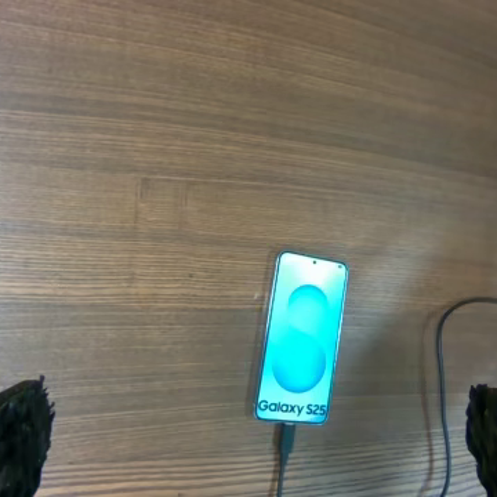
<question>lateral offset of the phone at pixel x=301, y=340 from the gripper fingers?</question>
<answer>30 mm to the right</answer>
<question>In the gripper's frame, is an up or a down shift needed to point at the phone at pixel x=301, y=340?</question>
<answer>down</answer>
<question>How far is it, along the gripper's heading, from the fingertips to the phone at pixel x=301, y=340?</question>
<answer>249 mm</answer>
